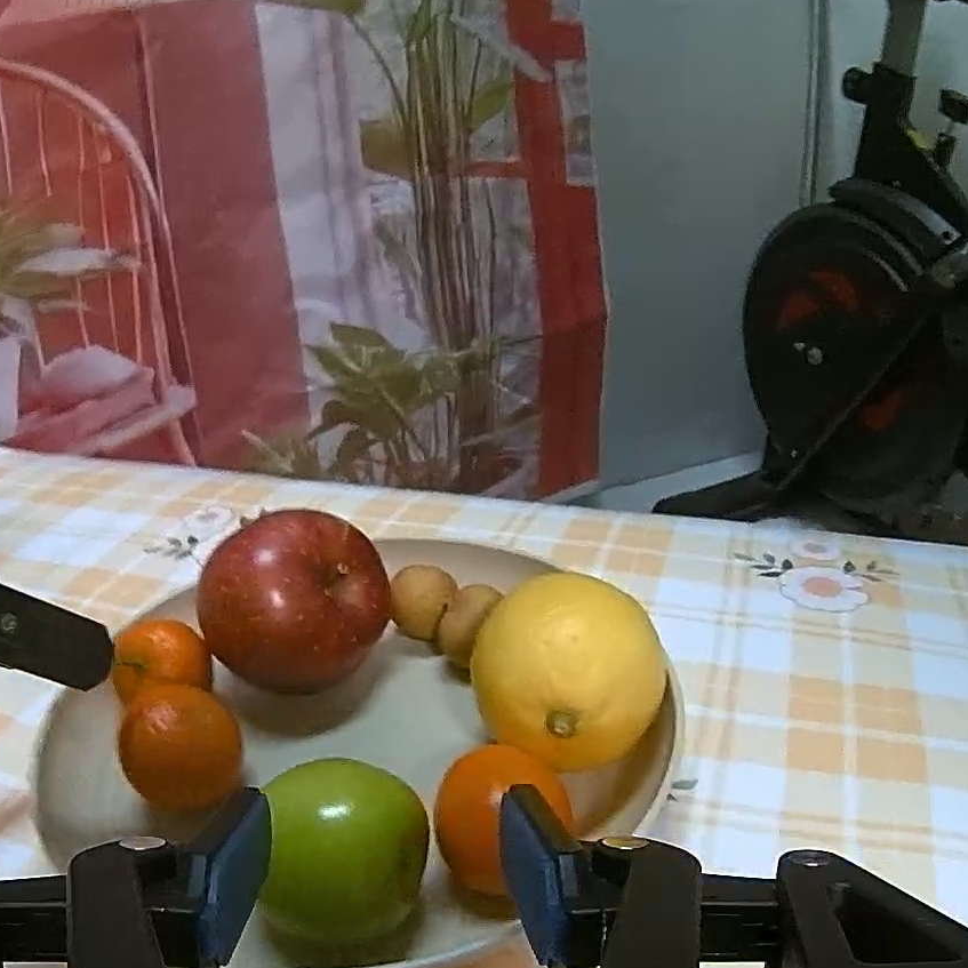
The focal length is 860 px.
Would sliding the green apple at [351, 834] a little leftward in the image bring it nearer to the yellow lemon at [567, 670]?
no
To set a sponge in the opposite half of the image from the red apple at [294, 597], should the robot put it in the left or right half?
right
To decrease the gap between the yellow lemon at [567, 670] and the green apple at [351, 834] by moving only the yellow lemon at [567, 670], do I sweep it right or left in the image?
left
